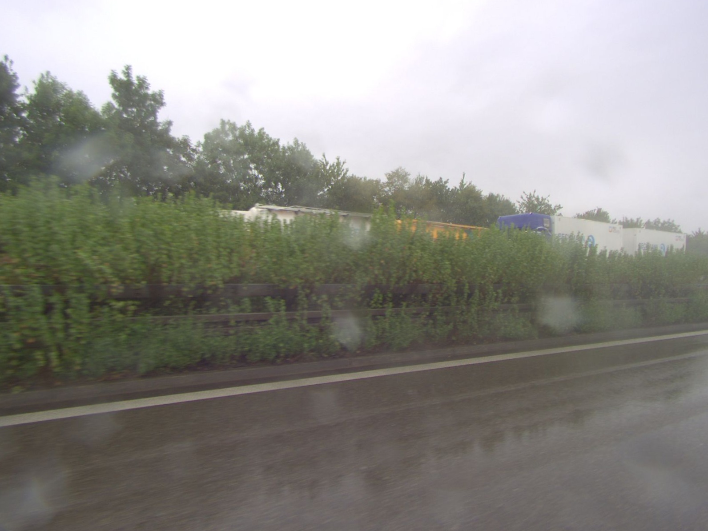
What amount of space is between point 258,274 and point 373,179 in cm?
3172

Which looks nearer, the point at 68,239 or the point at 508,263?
the point at 68,239

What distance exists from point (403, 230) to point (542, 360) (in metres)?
4.43

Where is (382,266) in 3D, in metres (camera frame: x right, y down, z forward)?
(0.49, 0.01, 7.75)

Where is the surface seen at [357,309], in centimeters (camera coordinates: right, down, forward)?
(6, 73, 752)

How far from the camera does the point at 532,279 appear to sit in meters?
9.53

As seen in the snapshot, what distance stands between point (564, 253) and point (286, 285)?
26.4 feet

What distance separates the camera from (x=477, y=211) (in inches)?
1563

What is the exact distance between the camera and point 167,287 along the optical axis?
5.91 meters

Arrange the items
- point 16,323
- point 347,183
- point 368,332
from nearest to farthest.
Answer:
point 16,323
point 368,332
point 347,183

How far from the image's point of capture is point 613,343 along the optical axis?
1185cm

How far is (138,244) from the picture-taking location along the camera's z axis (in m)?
5.80

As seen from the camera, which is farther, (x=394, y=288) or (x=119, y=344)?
(x=394, y=288)

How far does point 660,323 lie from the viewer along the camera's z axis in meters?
12.8

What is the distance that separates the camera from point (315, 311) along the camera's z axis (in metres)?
7.03

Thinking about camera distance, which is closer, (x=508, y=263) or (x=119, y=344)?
(x=119, y=344)

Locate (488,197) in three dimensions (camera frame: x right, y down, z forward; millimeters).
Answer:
(13471, -6591, 44846)

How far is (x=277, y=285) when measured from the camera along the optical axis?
6.83m

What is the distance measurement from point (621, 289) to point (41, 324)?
544 inches

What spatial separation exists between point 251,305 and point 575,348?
7.94m

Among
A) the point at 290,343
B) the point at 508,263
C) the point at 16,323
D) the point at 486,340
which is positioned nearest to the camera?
the point at 16,323

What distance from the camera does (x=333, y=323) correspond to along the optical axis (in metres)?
6.93

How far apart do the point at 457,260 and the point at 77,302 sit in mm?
6560
